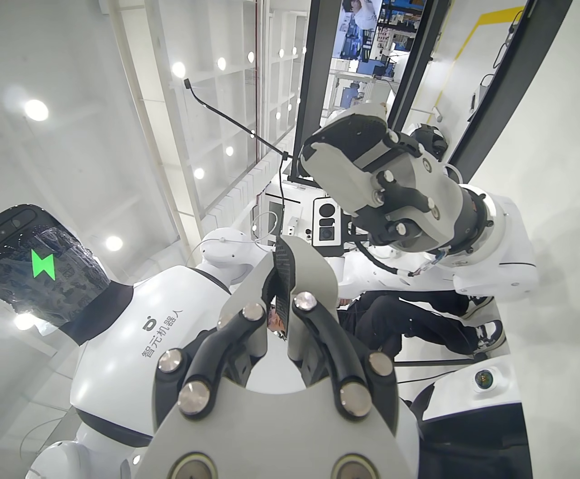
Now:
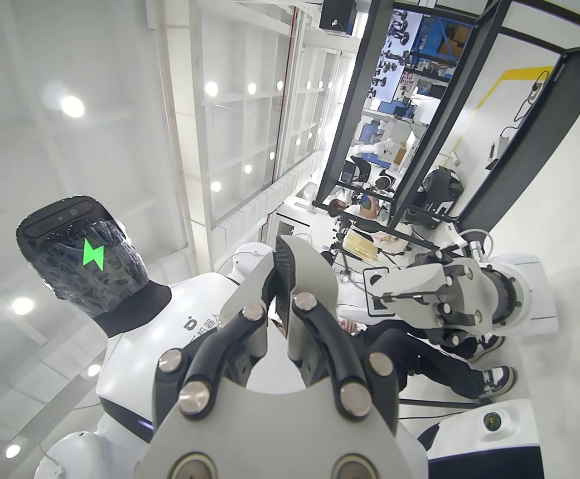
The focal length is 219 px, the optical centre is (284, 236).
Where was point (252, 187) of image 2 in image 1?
[236, 169]
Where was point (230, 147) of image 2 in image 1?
[208, 130]
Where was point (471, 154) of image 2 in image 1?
[452, 108]
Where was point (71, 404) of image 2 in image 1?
hidden
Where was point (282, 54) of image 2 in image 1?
[249, 23]
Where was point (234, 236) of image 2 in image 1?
[225, 222]
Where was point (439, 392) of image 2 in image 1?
[436, 351]
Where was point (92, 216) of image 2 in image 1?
[39, 224]
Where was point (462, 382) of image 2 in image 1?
[456, 340]
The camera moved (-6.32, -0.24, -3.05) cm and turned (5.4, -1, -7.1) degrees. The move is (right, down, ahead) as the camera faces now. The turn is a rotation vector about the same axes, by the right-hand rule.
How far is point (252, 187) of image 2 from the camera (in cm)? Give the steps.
Same point in image 1: (236, 169)
Lens distortion: small
Without the rotation = (236, 169) rotated by (-5.4, 1, 7.1) degrees = (248, 186)
Shift in x = 248 - 252 = -4 px, too small to triangulate
Estimated depth: about 532.1 cm
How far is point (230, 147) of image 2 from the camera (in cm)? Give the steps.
Same point in image 1: (208, 130)
Lens distortion: small
Without the rotation = (208, 130) rotated by (-5.4, 1, 7.1) degrees = (227, 147)
Shift in x = 227 - 230 = -3 px, too small to triangulate
Estimated depth: about 431.4 cm
